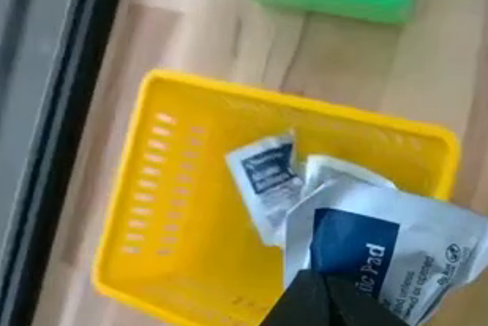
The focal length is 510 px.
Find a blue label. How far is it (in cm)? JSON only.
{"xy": [354, 239], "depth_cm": 10.9}
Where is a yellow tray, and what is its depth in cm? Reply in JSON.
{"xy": [187, 265], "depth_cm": 29.7}
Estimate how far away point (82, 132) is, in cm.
33.5
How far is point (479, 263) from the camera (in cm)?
10.7
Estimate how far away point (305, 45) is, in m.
0.28
